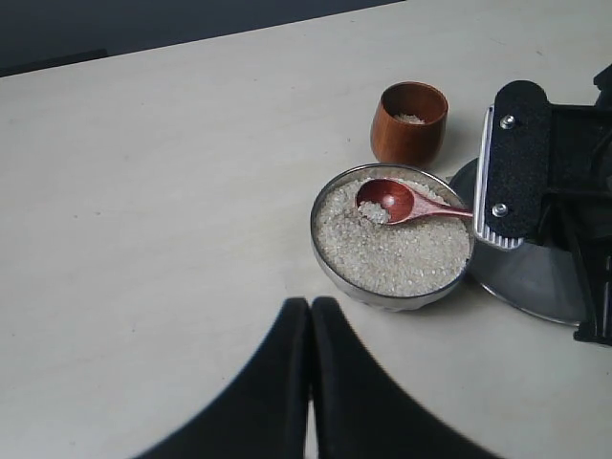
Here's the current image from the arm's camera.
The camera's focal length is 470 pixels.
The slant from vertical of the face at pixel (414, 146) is 3 deg.
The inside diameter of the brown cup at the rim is 7 centimetres.
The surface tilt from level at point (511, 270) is 2 deg.
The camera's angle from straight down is 35 deg.
